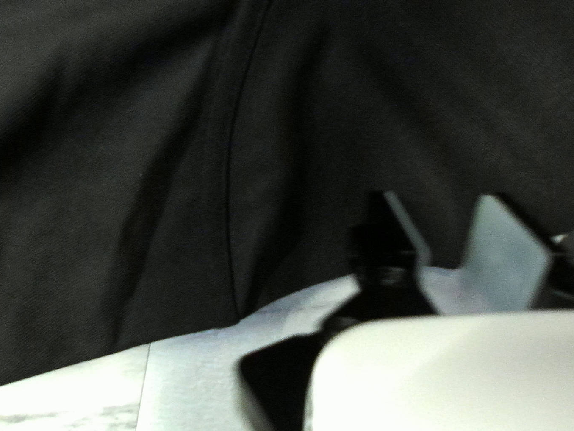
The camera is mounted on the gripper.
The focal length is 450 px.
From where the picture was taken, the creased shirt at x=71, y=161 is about 5 inches away.
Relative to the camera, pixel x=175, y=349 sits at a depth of 7 inches.
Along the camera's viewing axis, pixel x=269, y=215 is 6 inches out.
